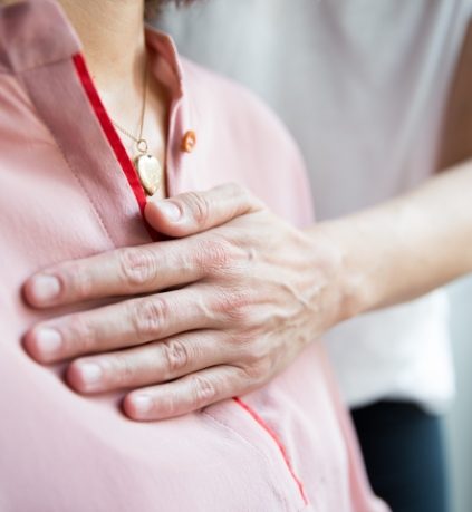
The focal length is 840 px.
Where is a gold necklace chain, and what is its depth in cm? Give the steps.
Location: (144, 160)
Edge pixels: (146, 58), (148, 194)
Size in pixels = √((148 − 146)² + (194 − 58)²) = 136 px
Actual size ≈ 7.5 cm
Depth = focal length × actual size / size in pixels = 840 × 7.5 / 136 = 46.3 cm
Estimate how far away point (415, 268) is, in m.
0.61
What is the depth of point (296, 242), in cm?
51.9
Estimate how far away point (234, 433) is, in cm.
44.5
